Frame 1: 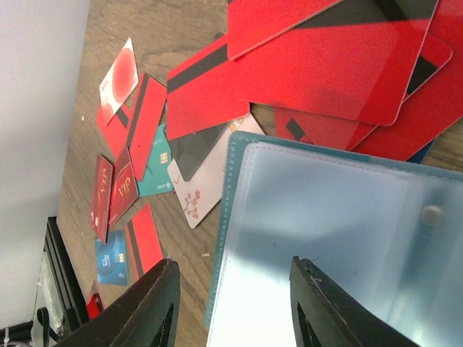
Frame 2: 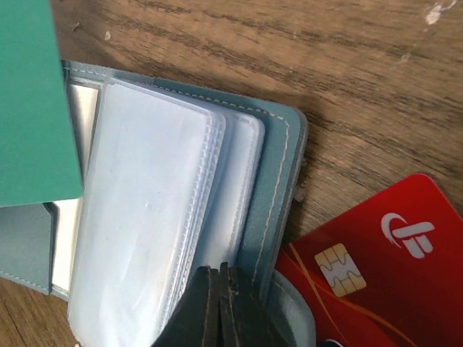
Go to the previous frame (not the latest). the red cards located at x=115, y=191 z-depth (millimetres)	293
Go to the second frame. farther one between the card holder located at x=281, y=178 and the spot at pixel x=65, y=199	spot at pixel x=65, y=199
